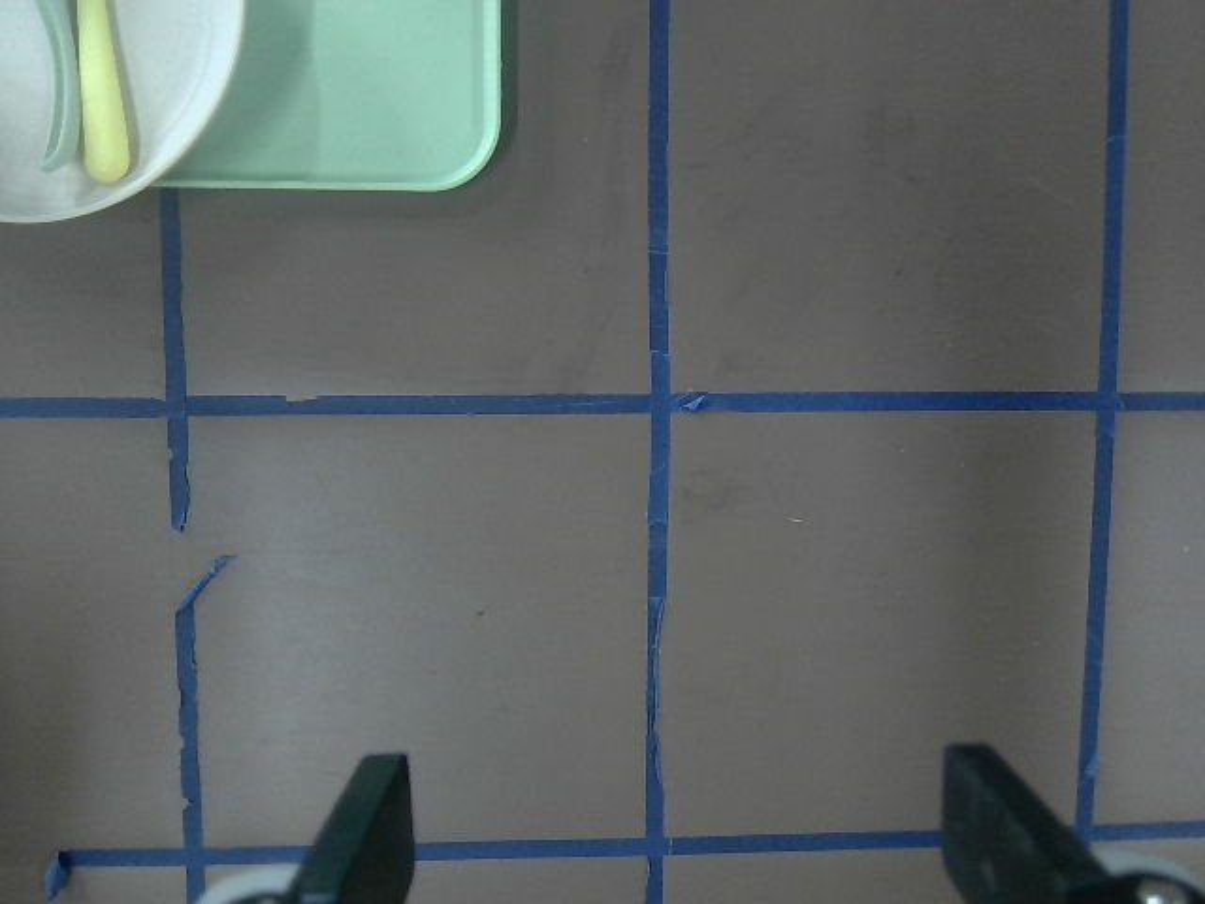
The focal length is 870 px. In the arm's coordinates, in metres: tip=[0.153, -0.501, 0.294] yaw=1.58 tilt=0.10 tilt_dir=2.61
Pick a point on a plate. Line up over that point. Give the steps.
Plate: at (177, 46)
Going straight down, the gripper lands at: (606, 554)
Error right in the image ≈ -0.204 m
Error up in the image ≈ 0.256 m
Image right, in the arm's axes = (cos(yaw), sin(yaw)) = (cos(1.58), sin(1.58)) = (-0.009, 1.000)
Image up, in the arm's axes = (-sin(yaw), cos(yaw)) = (-1.000, -0.009)
Move = error right × image right + error up × image up = -0.204 × (-0.009, 1.000) + 0.256 × (-1.000, -0.009) = (-0.254, -0.206) m
New position = tip + move = (0.153, -0.501) + (-0.254, -0.206) = (-0.101, -0.707) m
Length of the move = √((-0.254)² + (-0.206)²) = 0.327 m
Lined up to begin with (within 0.02 m)? 0.327 ≥ 0.02, so no
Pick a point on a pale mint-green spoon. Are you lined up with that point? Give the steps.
Pale mint-green spoon: at (64, 121)
Going straight down, the gripper lands at: (606, 554)
Error right in the image ≈ -0.258 m
Error up in the image ≈ 0.219 m
Image right, in the arm's axes = (cos(yaw), sin(yaw)) = (cos(1.58), sin(1.58)) = (-0.009, 1.000)
Image up, in the arm's axes = (-sin(yaw), cos(yaw)) = (-1.000, -0.009)
Move = error right × image right + error up × image up = -0.258 × (-0.009, 1.000) + 0.219 × (-1.000, -0.009) = (-0.217, -0.260) m
New position = tip + move = (0.153, -0.501) + (-0.217, -0.260) = (-0.064, -0.761) m
Length of the move = √((-0.217)² + (-0.260)²) = 0.339 m
Lined up (within 0.02 m)? 0.339 ≥ 0.02, so no
